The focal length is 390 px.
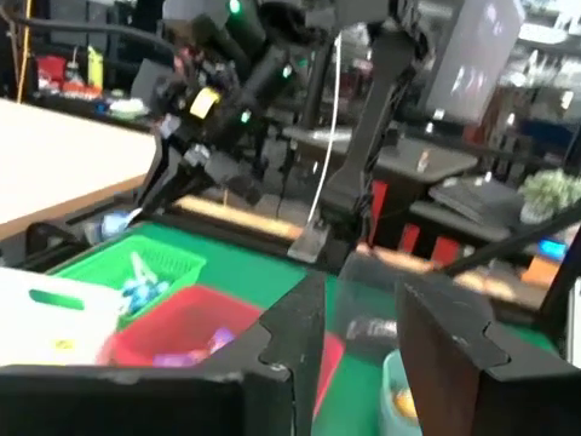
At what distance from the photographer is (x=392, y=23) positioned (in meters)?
0.527

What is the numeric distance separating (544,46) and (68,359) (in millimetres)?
3937

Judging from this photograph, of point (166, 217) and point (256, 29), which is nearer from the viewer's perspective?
point (256, 29)

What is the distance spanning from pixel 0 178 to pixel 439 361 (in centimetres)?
85.1

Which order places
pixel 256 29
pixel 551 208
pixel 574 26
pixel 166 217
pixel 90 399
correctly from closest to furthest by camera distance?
pixel 90 399
pixel 256 29
pixel 166 217
pixel 551 208
pixel 574 26

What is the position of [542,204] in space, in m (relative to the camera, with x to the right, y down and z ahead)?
(0.607, -0.034, 0.906)

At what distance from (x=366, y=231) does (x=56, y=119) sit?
1.062m

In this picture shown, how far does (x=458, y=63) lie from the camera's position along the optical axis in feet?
2.889

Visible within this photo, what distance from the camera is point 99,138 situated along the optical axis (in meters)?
1.101

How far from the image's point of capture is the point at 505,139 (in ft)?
11.181

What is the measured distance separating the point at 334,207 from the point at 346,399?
29.6 centimetres

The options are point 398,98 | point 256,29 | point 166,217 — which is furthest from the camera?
point 166,217

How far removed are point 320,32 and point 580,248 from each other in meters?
0.495

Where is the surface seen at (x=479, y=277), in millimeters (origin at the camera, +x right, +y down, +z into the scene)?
(383, 121, 770)

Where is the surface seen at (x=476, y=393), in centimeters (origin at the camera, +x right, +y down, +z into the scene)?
(2.8, 2.7, 5.8)

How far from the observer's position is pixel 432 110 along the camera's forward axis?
0.893 m

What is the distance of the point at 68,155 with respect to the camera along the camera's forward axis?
0.911m

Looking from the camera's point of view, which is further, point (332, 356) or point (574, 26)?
point (574, 26)

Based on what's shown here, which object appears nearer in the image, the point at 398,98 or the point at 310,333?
the point at 310,333

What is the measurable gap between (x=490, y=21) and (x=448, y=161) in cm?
40.5

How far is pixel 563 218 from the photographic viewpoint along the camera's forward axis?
0.546 m

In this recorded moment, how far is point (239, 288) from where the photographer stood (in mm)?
572

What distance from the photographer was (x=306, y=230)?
0.767m
